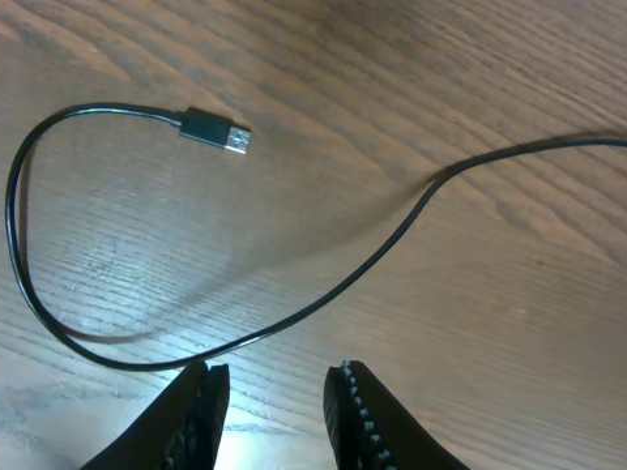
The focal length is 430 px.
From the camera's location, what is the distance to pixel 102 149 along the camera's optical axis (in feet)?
0.770

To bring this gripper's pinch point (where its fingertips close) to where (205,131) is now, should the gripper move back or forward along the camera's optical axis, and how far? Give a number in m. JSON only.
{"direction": "forward", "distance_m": 0.148}

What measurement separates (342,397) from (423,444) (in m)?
0.028

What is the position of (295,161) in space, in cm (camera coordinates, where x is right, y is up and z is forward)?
(-1.1, 4.5, 25.9)

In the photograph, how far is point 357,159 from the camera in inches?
10.50

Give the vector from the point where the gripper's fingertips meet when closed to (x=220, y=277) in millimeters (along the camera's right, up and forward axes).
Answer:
(-49, 7, 166)

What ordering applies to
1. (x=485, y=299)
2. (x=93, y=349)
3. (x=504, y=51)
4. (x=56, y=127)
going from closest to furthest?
(x=56, y=127)
(x=93, y=349)
(x=504, y=51)
(x=485, y=299)

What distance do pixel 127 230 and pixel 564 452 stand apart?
35.6 centimetres

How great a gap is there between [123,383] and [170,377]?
0.096 ft

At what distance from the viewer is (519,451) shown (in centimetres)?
32.7

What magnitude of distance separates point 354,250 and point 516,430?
189 millimetres

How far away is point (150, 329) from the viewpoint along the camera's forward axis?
0.257 meters

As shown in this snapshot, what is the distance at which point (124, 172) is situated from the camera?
0.239 meters

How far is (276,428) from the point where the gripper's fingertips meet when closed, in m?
0.215

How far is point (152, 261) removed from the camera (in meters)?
0.251

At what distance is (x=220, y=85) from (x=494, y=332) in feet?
0.807

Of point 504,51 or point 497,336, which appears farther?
point 497,336

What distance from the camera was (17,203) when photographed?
230 mm

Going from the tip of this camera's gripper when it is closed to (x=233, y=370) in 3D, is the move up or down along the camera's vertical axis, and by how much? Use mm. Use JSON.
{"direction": "down", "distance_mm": 54}

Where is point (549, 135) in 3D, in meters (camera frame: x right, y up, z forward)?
(0.154, 0.066, 0.291)

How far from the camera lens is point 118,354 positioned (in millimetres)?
255

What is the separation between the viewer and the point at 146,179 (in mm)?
242

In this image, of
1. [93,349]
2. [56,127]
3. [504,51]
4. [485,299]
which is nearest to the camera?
[56,127]

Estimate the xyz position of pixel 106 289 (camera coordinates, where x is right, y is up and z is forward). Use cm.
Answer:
(-12.6, -3.3, 24.7)

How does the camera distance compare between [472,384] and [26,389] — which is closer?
[26,389]

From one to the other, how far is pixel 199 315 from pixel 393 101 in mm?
180
